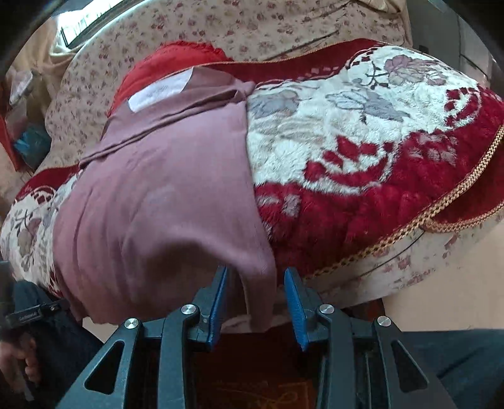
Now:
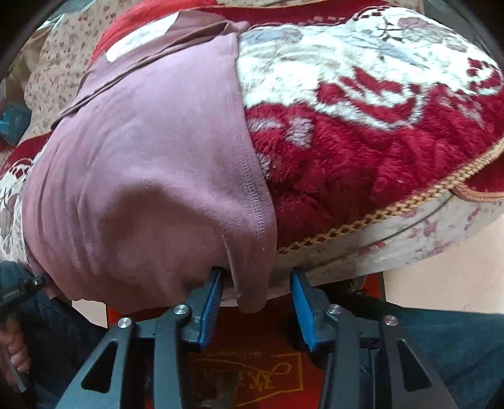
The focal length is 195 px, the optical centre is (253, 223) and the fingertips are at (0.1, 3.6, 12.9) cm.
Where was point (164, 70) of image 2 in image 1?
[188, 140]
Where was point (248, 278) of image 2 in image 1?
[257, 305]
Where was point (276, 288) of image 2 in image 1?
[279, 316]
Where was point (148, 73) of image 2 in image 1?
[173, 137]
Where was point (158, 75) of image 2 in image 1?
[183, 142]
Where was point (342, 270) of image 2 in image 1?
[329, 300]
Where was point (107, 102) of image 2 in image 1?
[140, 160]
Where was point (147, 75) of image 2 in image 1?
[173, 140]
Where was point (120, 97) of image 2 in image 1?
[152, 157]
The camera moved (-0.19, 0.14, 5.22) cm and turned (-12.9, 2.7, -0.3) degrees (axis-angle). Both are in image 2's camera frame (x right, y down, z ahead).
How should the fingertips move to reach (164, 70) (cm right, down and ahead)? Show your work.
Same point in image 1: (188, 140)
Lens distortion: too large to triangulate
Depth ≈ 13.6 cm
Right of the camera ≈ -9.0 cm
Down from the camera ≈ -15.4 cm
Offset = (right, down, depth) − fingertips = (-9.0, -15.4, 13.6) − (0.1, 3.6, 12.9) = (-9.1, -19.0, 0.7) cm
Between the fingers? no
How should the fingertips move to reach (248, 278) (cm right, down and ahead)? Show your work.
Same point in image 1: (257, 305)
Lens distortion: too large to triangulate
Depth ≈ 10.3 cm
Right of the camera = (x − centre x) × depth / focal length = (248 − 253) × 10.3 / 195 = -0.3 cm
Down from the camera = (y − centre y) × depth / focal length = (278 − 223) × 10.3 / 195 = 2.9 cm
Offset = (right, down, depth) − fingertips = (-0.3, 2.9, 10.3) − (0.1, 3.6, 12.9) = (-0.4, -0.7, -2.6) cm
Between the fingers? maybe
